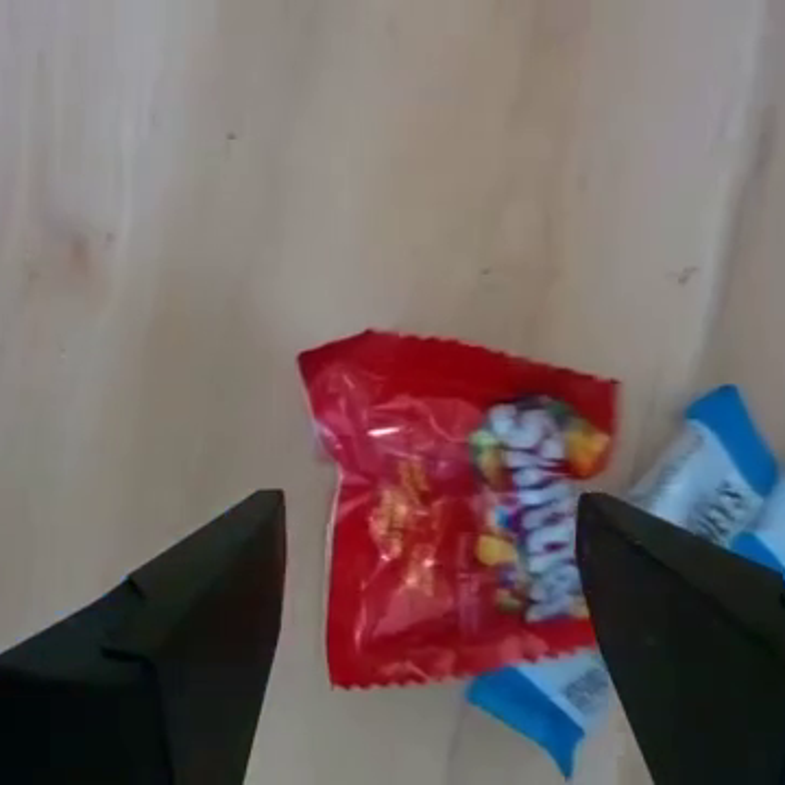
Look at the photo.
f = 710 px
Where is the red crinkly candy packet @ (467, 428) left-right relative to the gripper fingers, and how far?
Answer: Right 8 mm
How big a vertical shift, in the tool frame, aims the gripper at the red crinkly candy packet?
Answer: Up 6 mm
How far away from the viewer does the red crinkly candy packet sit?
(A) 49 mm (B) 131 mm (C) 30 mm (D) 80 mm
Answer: (B)
